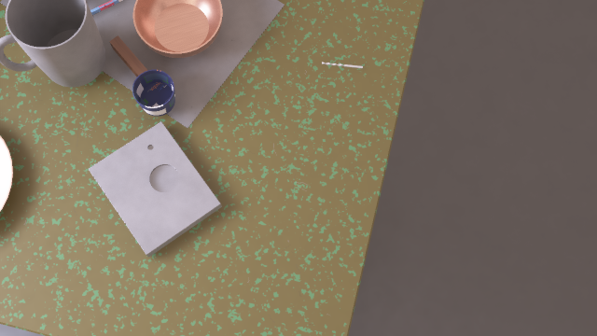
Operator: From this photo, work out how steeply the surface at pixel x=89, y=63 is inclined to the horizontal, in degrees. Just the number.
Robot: 87
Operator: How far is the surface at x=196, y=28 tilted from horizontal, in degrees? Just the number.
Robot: 0
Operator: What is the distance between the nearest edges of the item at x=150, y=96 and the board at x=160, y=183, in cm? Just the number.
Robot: 1.1
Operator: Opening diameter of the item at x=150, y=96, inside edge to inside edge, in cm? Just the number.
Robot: 4.9
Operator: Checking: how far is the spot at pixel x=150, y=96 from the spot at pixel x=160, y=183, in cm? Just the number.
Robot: 11.8
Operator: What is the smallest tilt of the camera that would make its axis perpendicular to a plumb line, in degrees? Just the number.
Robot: 73
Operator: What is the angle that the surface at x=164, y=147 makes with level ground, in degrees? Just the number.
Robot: 0
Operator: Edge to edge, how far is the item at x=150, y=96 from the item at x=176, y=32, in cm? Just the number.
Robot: 2.3
